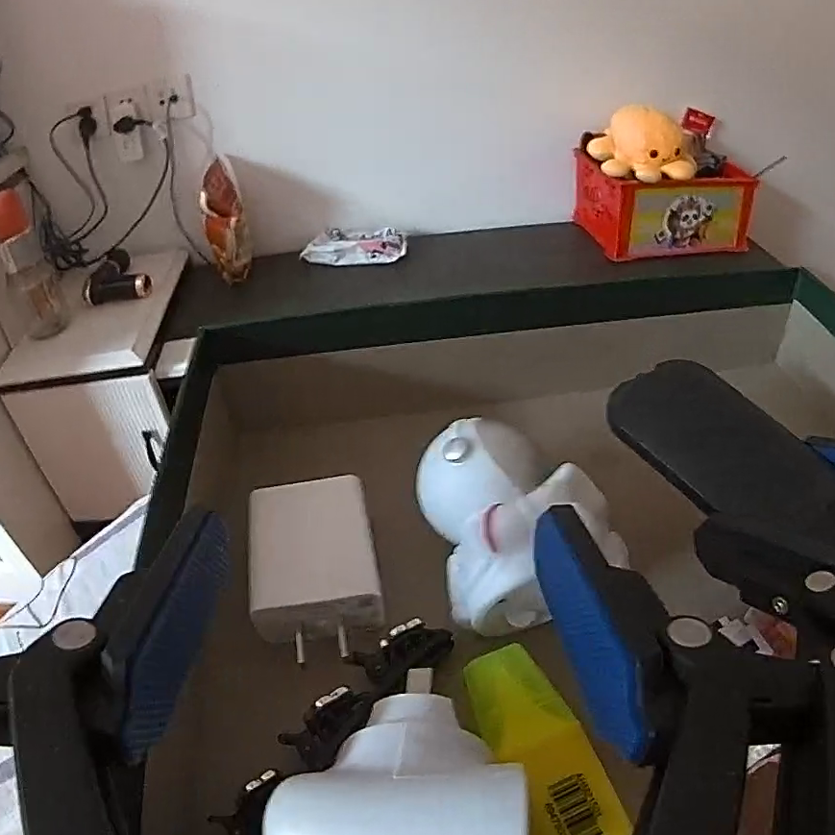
Question: To tow the remote further from the centre of the photo, which side of it should the rope be tied to, left or right?
Answer: right

Question: Tapping the remote on its left edge sends it which way, away from the centre or toward the centre of the image?
Answer: away from the centre

Question: If one arm comes in from the left edge of the photo and another from the right, which arm is farther from the red toy crate seen at 664,210, right or left?
Answer: left

Question: With pixel rows counted downward from the top edge, which has the larger row number, the orange plush or the white charger?
Answer: the white charger

Question: From the camera's view, which side of the snack packet seen at 356,249 faces away from the orange plush, right or left, so a sideways reach there won't hit the orange plush?
Answer: left

Question: To set a cup down right next to the orange plush, which side of the image should it go on, right or left?
Answer: right

